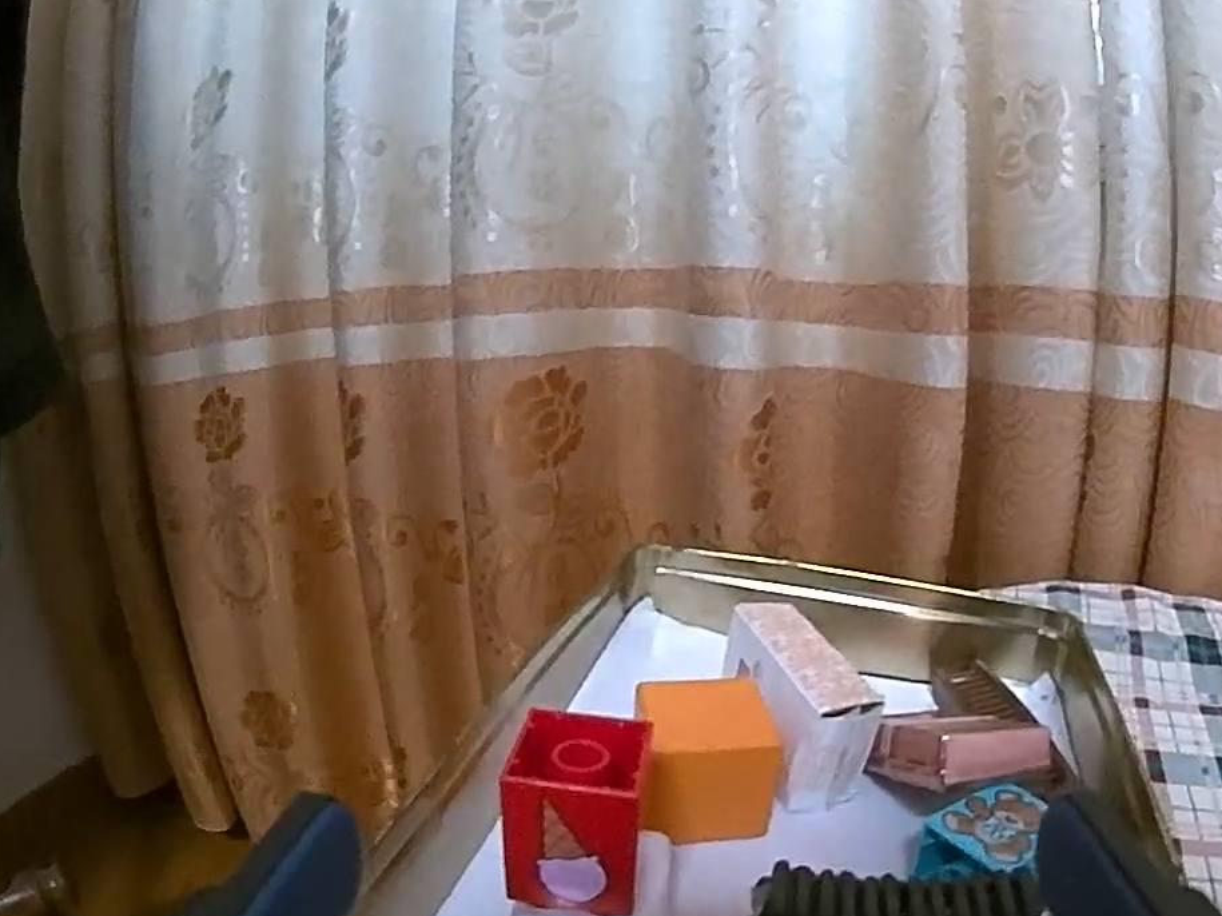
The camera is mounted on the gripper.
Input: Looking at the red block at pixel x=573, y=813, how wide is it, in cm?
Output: 3.2cm
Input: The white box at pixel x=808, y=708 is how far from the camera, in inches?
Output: 10.1in
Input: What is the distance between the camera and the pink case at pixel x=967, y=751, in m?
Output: 0.229m
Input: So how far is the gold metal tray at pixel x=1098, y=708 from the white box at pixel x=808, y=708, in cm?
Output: 10.9cm
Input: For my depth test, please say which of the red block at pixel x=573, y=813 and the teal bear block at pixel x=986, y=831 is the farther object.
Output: the teal bear block
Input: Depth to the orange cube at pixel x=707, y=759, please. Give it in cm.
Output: 23.7cm
